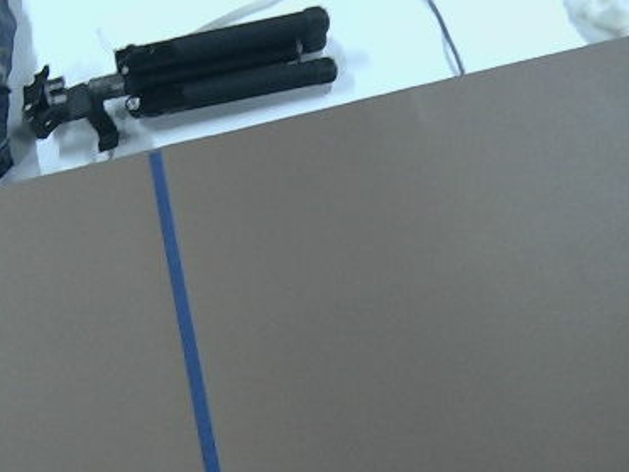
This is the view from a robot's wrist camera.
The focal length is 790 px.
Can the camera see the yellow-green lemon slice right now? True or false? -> False.
How far from the camera would you say the black tripod at column 188, row 70 is? No need to be exact. Don't guess: give "unknown" if it isn't shown. -> 74cm.
